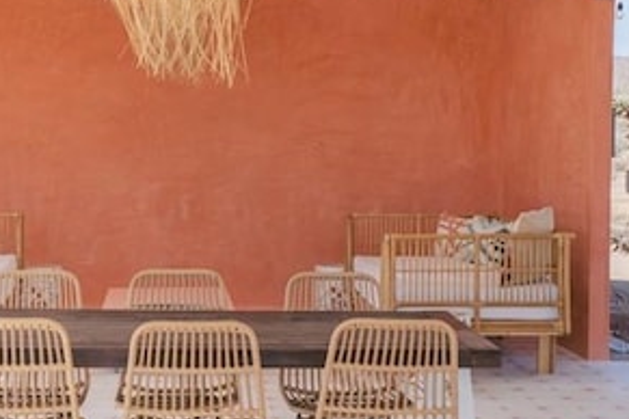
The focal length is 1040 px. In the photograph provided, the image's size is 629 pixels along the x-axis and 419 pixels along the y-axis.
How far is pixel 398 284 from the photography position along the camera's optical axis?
22.5 feet

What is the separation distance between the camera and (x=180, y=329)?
3292mm

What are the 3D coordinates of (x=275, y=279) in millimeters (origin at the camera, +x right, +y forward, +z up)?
(-348, 9195, -616)

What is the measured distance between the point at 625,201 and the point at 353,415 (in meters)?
10.8

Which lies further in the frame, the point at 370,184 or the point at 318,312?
the point at 370,184

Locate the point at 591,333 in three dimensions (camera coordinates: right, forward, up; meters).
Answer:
(1.89, 7.41, -0.85)

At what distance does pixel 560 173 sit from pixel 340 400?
439 centimetres

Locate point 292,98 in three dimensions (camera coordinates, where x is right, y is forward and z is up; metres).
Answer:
(-0.19, 9.16, 0.98)

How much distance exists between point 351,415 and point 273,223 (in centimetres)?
572

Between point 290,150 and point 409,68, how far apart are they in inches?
49.8

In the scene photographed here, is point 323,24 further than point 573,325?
Yes

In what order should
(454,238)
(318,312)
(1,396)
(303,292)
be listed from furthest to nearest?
(454,238) > (303,292) > (318,312) > (1,396)

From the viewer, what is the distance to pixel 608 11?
726 cm

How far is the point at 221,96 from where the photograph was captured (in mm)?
9085

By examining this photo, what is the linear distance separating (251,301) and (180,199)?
1.09 m

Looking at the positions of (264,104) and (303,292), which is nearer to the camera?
(303,292)

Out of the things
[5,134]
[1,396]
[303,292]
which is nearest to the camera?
[1,396]

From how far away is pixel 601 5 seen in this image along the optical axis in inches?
286

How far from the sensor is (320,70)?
9.17 m

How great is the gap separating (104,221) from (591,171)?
4103 mm

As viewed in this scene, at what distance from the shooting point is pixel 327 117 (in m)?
9.20

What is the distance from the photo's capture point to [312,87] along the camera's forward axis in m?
9.16

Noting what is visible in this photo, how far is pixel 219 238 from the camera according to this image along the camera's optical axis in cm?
913
